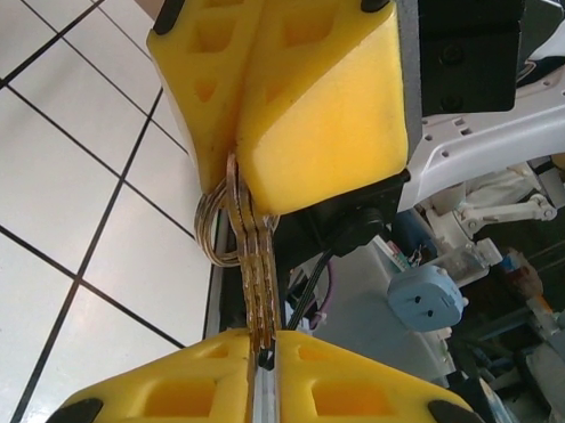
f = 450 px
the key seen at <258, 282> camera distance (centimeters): 9
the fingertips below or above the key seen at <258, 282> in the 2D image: below
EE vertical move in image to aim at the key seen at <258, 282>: up
